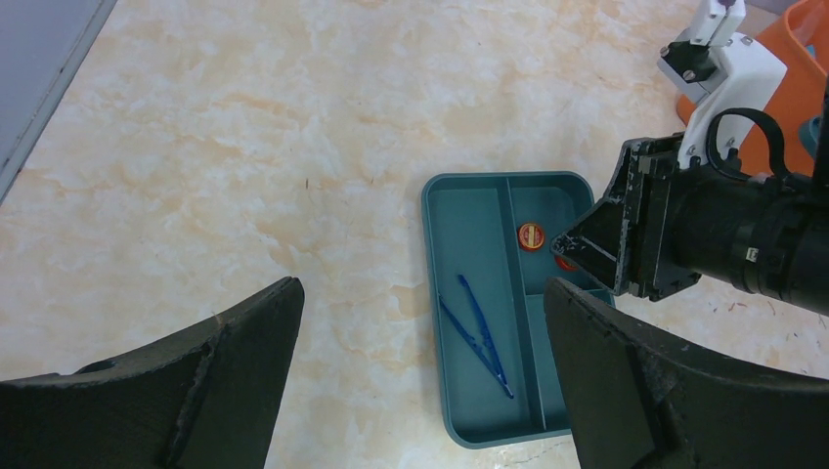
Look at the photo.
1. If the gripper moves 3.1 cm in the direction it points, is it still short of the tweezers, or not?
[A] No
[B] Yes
[B] Yes
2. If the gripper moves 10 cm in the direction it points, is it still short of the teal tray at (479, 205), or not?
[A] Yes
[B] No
[A] Yes
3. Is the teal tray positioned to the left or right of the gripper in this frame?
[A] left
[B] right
[B] right
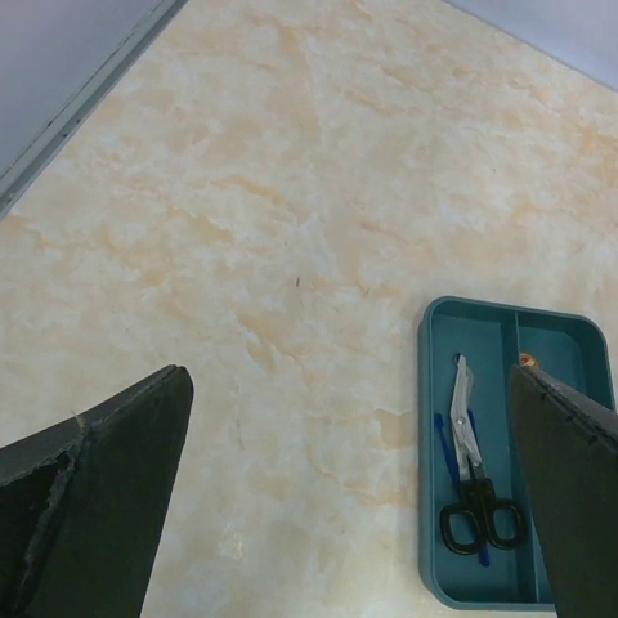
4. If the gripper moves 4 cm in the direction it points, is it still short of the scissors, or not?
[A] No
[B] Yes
[B] Yes
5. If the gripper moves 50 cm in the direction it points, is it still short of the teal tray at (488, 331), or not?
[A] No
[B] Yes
[A] No
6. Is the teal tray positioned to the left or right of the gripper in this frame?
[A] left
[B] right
[B] right
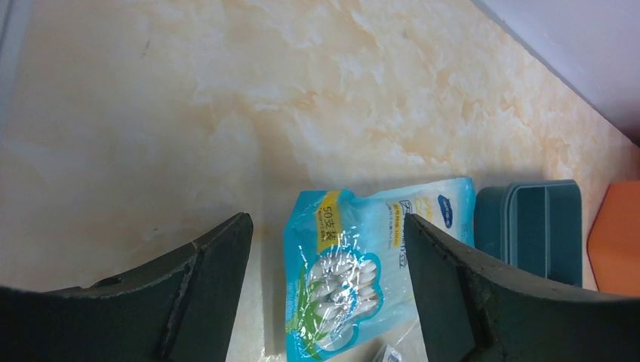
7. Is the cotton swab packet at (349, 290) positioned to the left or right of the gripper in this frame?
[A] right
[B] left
[A] right
